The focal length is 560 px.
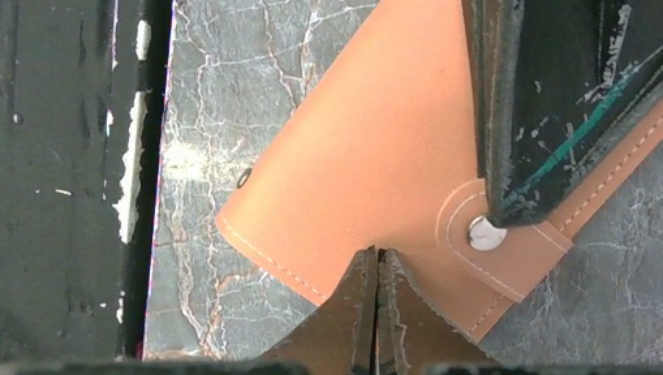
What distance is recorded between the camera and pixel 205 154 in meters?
0.174

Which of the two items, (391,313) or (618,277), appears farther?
(618,277)

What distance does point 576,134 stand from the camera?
11.2cm

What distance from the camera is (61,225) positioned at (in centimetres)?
18.3

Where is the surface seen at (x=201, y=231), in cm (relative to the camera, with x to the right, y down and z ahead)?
(-4.0, 1.4, 17.7)

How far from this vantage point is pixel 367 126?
0.142 m

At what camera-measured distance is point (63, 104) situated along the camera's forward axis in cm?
17.8

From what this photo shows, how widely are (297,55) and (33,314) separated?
0.391ft

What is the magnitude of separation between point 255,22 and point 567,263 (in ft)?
0.379

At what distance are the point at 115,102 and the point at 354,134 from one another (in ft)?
0.257

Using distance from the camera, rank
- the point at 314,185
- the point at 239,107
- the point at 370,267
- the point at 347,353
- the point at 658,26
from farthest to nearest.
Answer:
the point at 239,107
the point at 314,185
the point at 370,267
the point at 658,26
the point at 347,353

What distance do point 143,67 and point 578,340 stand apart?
0.155 m

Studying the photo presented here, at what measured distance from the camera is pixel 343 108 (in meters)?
0.143

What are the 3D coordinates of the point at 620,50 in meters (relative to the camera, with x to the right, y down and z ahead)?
(0.056, -0.026, 0.104)

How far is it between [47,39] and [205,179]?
0.202 feet

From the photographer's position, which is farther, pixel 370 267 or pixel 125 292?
pixel 125 292

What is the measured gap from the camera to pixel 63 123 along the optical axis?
17.9 centimetres

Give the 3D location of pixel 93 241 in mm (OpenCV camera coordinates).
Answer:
(-74, 17, 183)

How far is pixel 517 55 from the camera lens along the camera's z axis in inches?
4.00

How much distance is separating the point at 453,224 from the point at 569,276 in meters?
0.049

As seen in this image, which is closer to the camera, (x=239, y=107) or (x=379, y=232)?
(x=379, y=232)

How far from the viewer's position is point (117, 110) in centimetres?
17.5

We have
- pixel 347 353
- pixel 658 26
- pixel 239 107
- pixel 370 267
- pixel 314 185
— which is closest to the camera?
pixel 347 353
